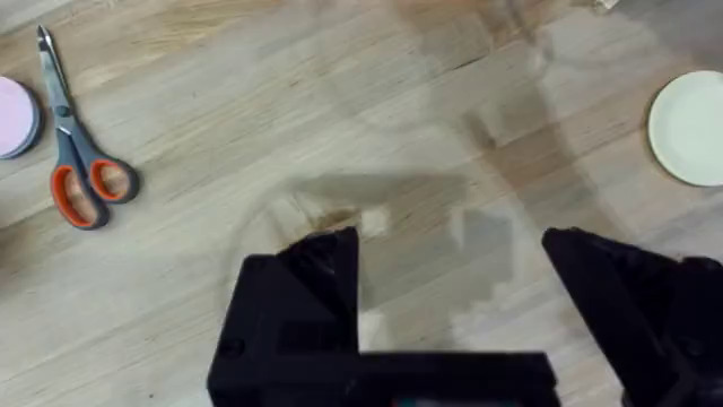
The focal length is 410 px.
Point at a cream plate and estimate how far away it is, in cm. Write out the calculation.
Position in the image: (689, 128)
Opposite edges: (684, 74), (684, 182)
Size in pixels = 182 - 74 = 108 px
Real size: about 10.8 cm
Distance = focal length * real size / size in pixels = 410 * 10.8 / 108 = 41.0 cm
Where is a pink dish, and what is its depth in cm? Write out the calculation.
Position in the image: (17, 119)
Opposite edges: (22, 83), (22, 154)
Size in pixels = 154 - 83 = 71 px
Real size: about 6.9 cm
Distance = focal length * real size / size in pixels = 410 * 6.9 / 71 = 39.8 cm
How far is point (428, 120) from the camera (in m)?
0.414
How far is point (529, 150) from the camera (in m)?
0.412
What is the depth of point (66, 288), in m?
0.408
